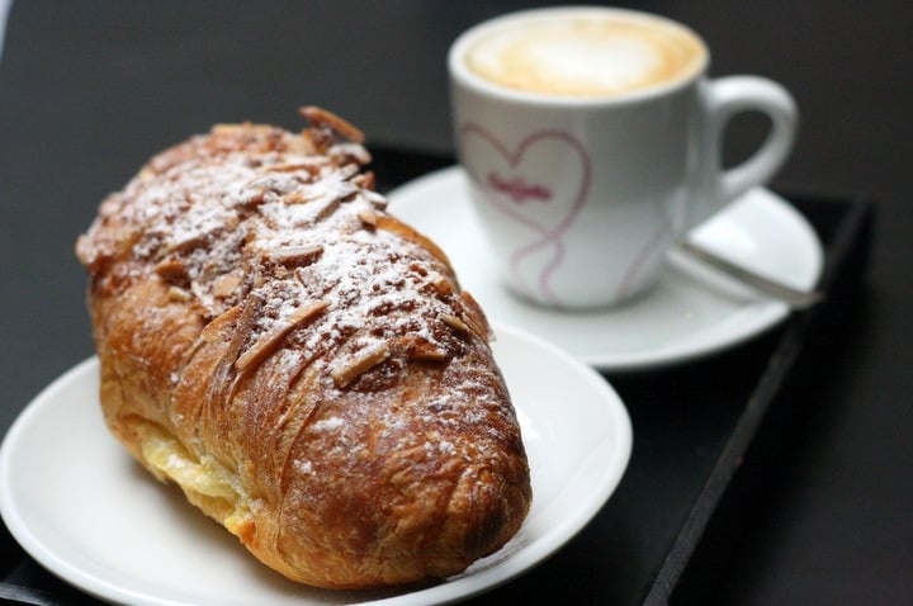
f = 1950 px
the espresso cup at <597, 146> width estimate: 9.4 cm
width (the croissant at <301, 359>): 8.7 cm
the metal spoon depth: 61.7 cm
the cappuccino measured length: 7.9 cm
